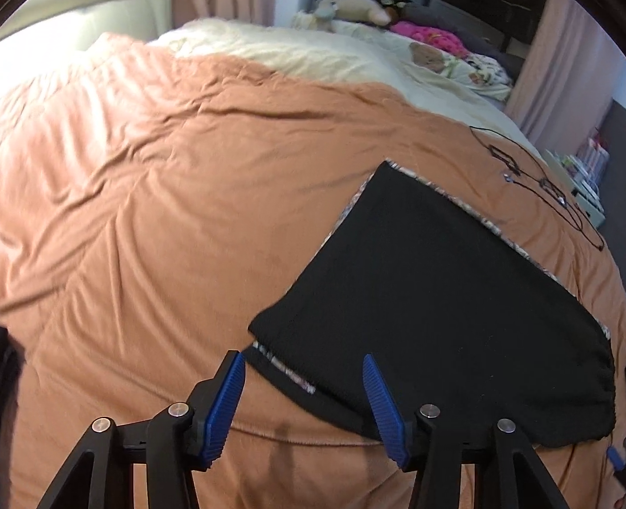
Can you tell how far pixel (x=462, y=248) is from the camera? (Unit: millimeters)
Answer:
300
Can you tell how far pixel (x=493, y=362) is from the camera? (Unit: millimeters)
Answer:
210
Can you tell how far pixel (x=264, y=140) is from the camera? (Unit: millimeters)
Answer:
382
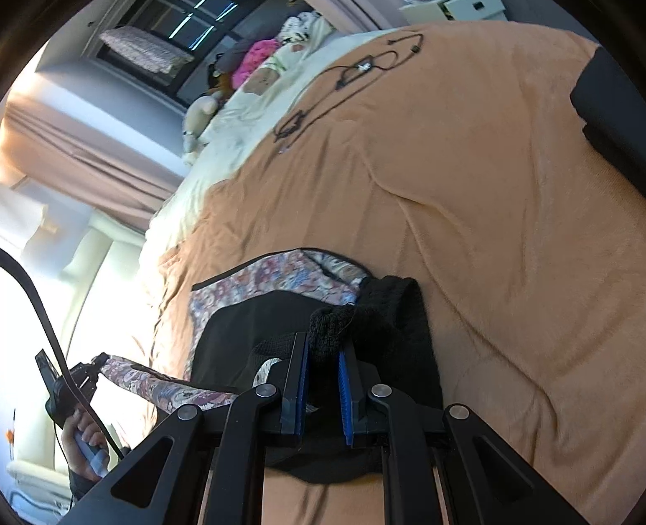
Can you tell how far pixel (x=393, y=80) is from the camera? (Unit: millimeters)
Answer:
382
Can you tell how far pixel (x=225, y=344) is from the camera? (Unit: millimeters)
Answer:
353
Can you tell how far pixel (x=267, y=175) is from the camera? (Unit: millimeters)
Answer:
570
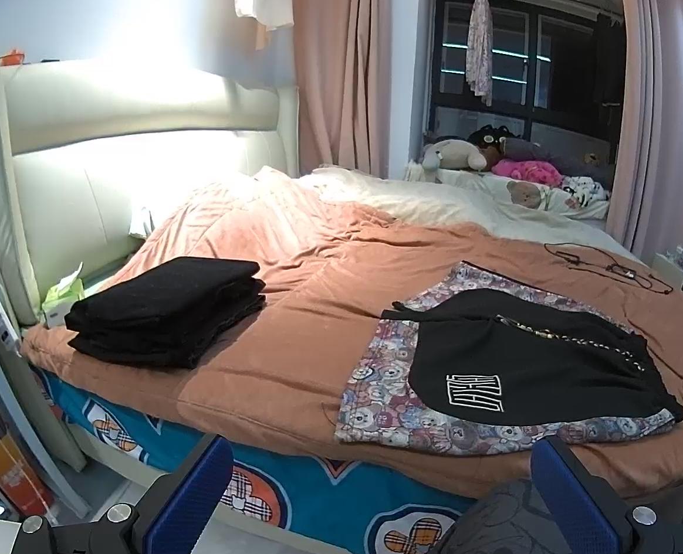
Can you tell how far pixel (x=235, y=398) is from the camera? (Unit: millimeters)
Answer:
405
Can you tell how far pixel (x=666, y=315) is from the camera? (Unit: millimeters)
Answer:
636
Can you tell how far pixel (x=563, y=159) is from the camera? (Unit: millimeters)
Answer:
1787
